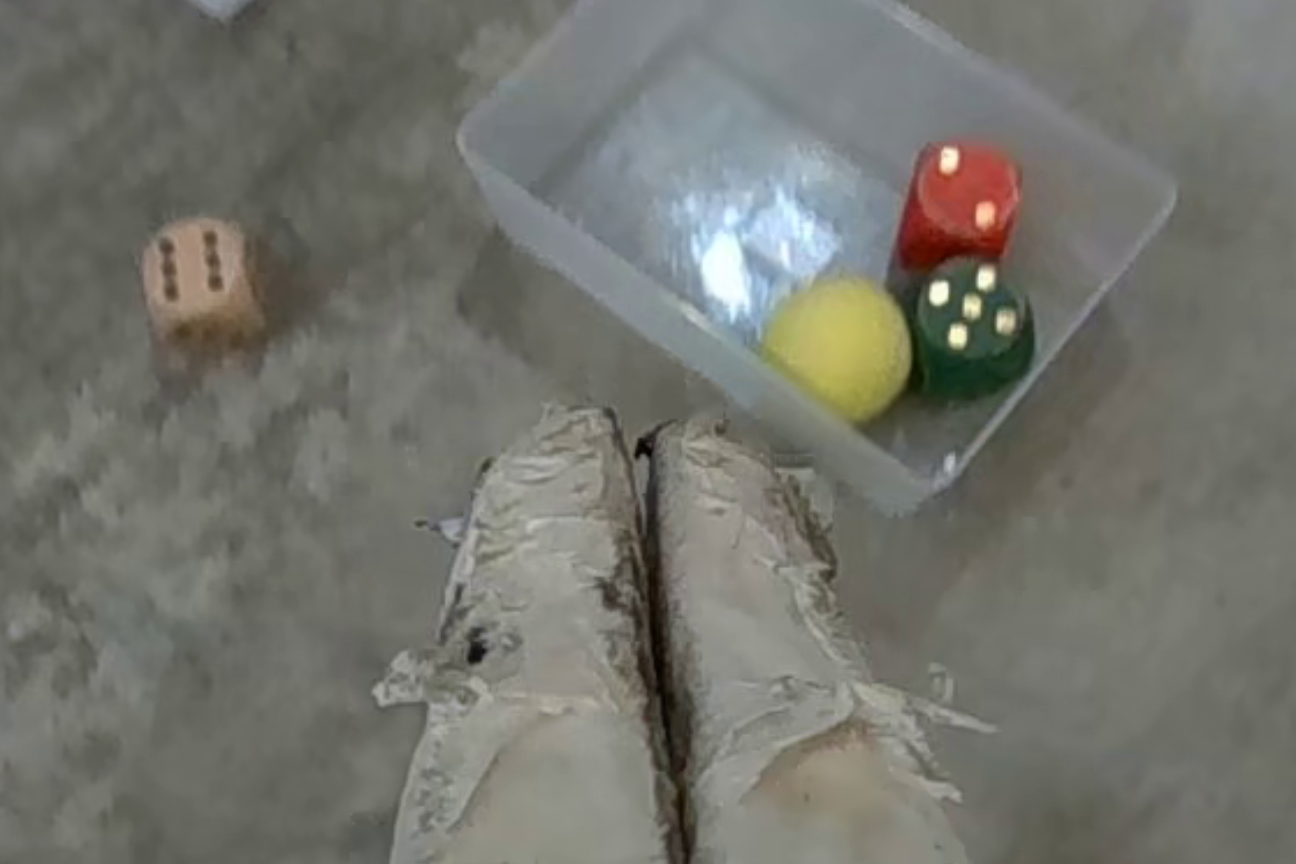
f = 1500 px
* **distance from camera to the cream-beige die:** 68.3 cm
* **the tennis ball distance to camera:** 63.5 cm
* **the cream-beige die measured width:** 5.4 cm
* **width of the tennis ball in scene:** 6.4 cm
